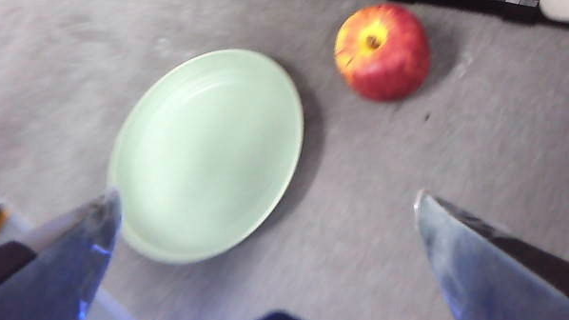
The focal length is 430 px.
**Question:** wrist cam: the apple above or below the jaws' center line, how far
Tell me briefly.
**Answer:** Should be 7 mm up.

**Question:** Tell me the sideways offset of the apple relative to the end effector. Tell me briefly.
**Answer:** Around 81 mm right.

**Question:** distance from camera to the apple? Tell me briefly.
**Answer:** The camera is 313 mm from the apple.

**Question:** Quick one: depth of the green plate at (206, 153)? Tell me briefly.
**Answer:** Somewhere near 415 mm.

**Question:** My fingers vs the green plate: how far apart, left to right? Tell me briefly.
**Answer:** For the green plate: 63 mm left.

